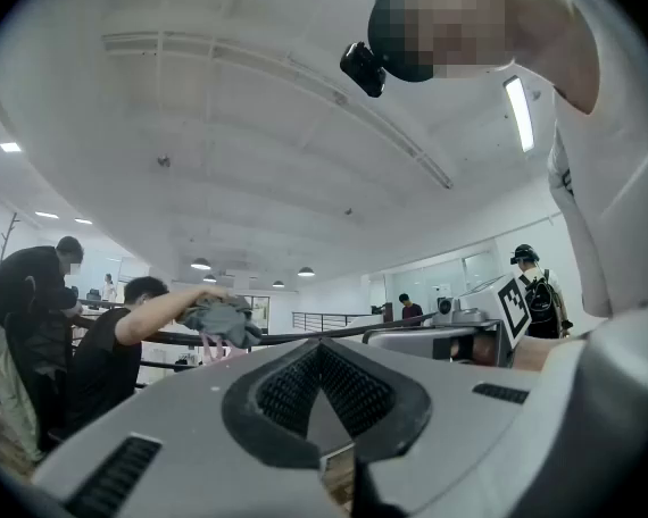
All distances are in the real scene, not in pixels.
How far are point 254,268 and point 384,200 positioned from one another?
5.184 metres

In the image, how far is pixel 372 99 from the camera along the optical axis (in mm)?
1455

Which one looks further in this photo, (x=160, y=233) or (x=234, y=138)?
(x=160, y=233)

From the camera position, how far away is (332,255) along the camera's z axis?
18.014 feet

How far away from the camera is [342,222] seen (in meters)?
4.581

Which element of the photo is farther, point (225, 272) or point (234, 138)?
point (225, 272)

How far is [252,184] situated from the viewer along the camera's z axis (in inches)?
122.07

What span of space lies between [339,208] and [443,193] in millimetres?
2355

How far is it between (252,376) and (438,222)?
3942 millimetres

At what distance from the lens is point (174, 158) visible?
2.096 metres

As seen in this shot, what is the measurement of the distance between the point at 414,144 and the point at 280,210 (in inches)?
122.15

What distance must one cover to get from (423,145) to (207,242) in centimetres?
591.1

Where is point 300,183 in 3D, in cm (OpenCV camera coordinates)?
(-45.3, -149.8, 318.8)

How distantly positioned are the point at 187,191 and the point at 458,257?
6590mm

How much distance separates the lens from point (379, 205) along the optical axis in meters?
3.974

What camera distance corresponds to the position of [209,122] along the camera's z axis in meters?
1.695

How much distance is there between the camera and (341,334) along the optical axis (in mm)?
1538

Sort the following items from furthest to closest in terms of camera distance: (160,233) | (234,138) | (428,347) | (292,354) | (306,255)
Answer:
(306,255)
(160,233)
(234,138)
(428,347)
(292,354)

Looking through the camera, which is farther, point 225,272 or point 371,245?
point 225,272

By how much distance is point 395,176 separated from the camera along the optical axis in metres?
3.002

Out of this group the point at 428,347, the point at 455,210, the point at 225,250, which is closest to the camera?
the point at 428,347

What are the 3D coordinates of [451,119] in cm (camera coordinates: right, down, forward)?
(176.9, -185.4, 161.9)

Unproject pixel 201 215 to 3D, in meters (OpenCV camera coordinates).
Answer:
(-3.145, -1.113, 3.742)
